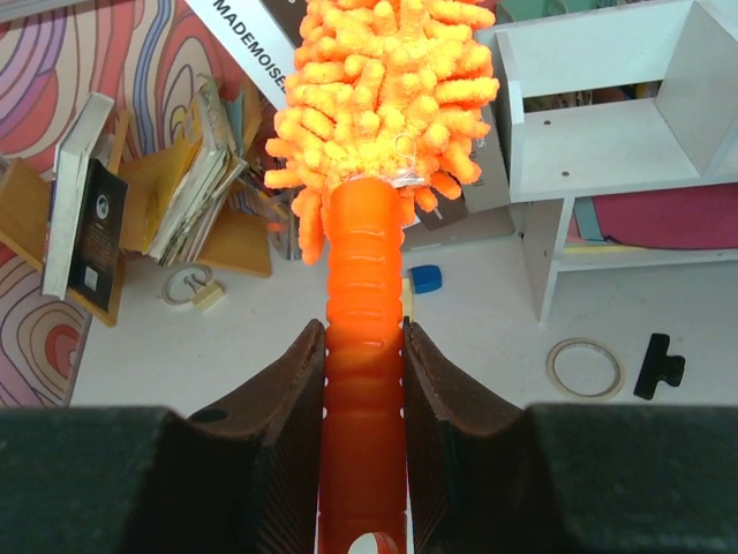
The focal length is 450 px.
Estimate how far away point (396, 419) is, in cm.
12.4
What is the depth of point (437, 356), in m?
0.110
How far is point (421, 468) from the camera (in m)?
0.090
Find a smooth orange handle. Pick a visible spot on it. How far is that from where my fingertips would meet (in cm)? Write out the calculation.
Where the fingertips would meet: at (363, 330), depth: about 14.9 cm
Smooth orange handle: at (362, 461), depth: about 11.7 cm
Ahead = object depth - fingertip depth = 11.7 - 14.9 = -3.2 cm
Right of the fingertips: about 0.0 cm
Down from the fingertips: about 3.0 cm
Total distance = sqrt(ahead^2 + right^2 + down^2) = sqrt((-3.2)^2 + 0.0^2 + 3.0^2) = 4.4 cm
